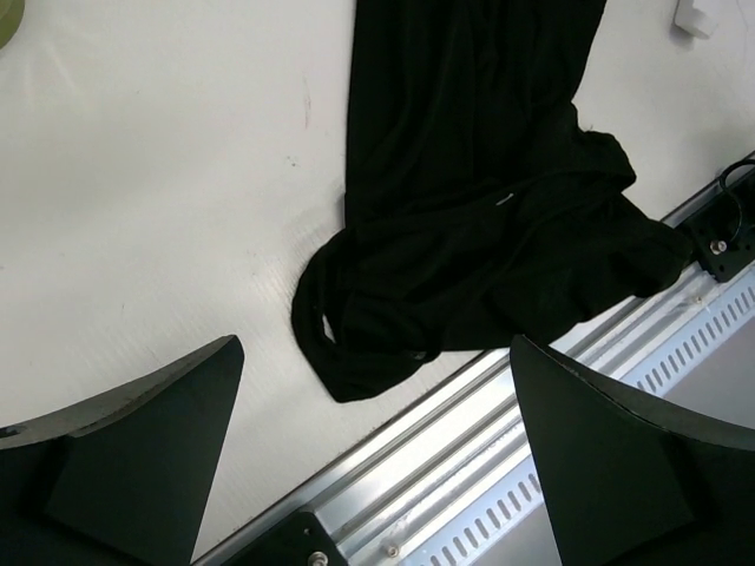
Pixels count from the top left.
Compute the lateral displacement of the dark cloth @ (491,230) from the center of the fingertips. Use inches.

Something like 3.3 in right.

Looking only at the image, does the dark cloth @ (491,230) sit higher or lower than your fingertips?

In the image, the dark cloth @ (491,230) appears higher than the fingertips.

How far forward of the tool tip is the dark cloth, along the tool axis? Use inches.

I'd say 6.6 in.

